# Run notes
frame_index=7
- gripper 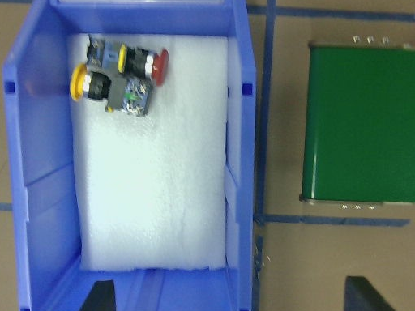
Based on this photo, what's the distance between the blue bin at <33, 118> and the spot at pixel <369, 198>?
Approx. 32.9 centimeters
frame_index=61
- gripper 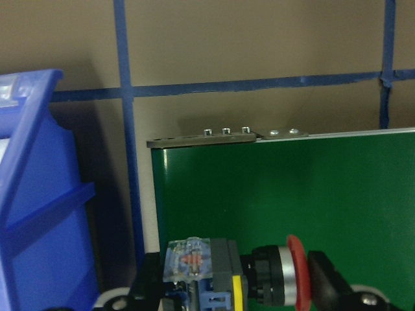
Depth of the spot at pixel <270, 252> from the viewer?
Approx. 15.6 centimeters
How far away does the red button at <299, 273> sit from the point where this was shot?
Approx. 14.3 centimeters
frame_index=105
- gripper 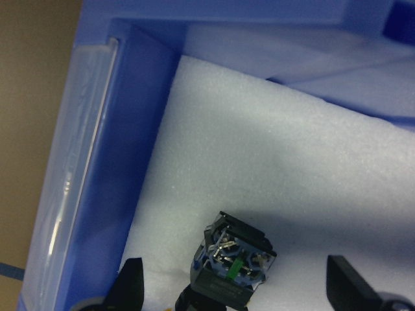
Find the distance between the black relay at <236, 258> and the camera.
Approx. 16.0 centimeters
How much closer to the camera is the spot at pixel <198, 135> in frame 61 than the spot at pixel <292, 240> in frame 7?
16.9 centimeters
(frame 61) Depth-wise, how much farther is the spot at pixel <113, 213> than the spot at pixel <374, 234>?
Approx. 5.7 centimeters
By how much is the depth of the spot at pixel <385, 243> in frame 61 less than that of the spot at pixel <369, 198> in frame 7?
15.0 centimeters
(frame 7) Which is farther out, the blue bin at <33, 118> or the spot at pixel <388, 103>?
The spot at pixel <388, 103>
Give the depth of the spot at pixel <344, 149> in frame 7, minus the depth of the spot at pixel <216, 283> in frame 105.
21.8 centimeters
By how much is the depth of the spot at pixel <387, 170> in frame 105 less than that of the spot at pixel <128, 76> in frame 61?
8.2 centimeters
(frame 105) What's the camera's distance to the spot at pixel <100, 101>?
Approx. 13.7 centimeters
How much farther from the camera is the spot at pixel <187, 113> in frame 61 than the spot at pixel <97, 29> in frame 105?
13.9 centimeters
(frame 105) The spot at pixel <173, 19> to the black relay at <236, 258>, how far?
Approx. 12.0 centimeters
